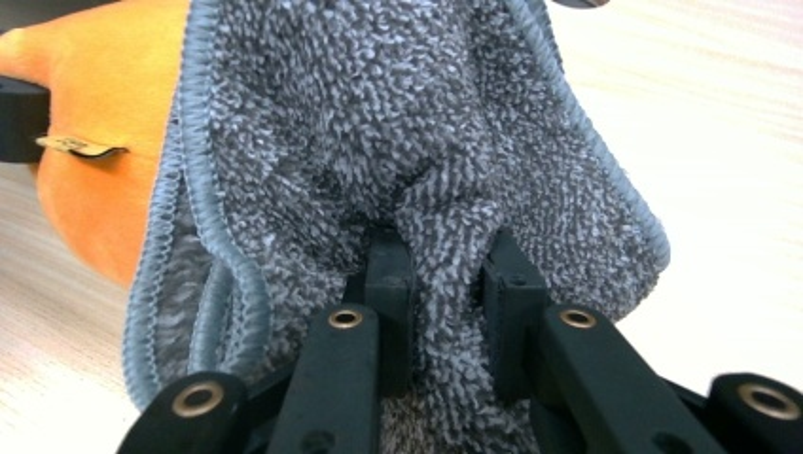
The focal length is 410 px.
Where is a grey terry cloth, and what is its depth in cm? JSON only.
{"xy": [372, 110], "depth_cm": 8.2}
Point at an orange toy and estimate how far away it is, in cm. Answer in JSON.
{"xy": [99, 53], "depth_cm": 9.8}
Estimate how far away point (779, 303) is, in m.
0.171
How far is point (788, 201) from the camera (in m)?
0.197
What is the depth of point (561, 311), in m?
0.074
